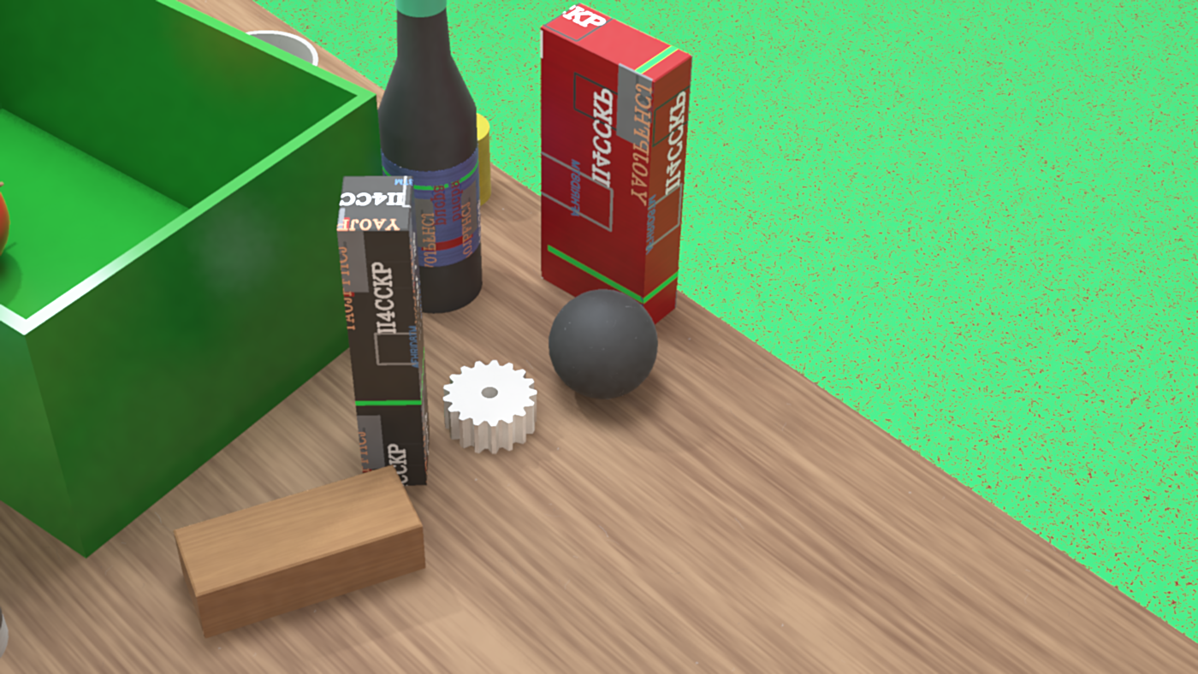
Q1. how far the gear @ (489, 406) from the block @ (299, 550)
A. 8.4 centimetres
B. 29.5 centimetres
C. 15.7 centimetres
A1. C

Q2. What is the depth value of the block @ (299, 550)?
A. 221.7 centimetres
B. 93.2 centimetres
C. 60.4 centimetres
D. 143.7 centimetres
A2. B

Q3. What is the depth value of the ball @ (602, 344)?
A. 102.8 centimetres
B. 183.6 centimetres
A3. A

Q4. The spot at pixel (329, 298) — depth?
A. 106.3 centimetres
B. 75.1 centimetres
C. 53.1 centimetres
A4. A

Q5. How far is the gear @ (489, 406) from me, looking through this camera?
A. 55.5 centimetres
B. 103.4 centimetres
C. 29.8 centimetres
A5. B

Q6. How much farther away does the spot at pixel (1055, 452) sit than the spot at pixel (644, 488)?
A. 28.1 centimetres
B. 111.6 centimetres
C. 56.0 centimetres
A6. B

